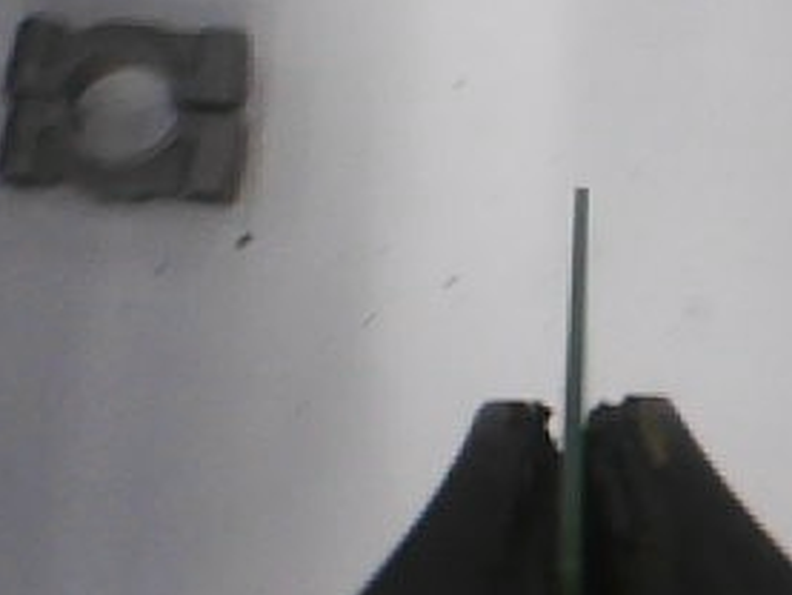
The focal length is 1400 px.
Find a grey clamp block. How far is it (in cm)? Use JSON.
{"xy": [195, 161], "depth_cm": 31.5}
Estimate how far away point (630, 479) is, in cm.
10.4
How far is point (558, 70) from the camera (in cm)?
33.8
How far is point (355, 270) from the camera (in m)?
0.320
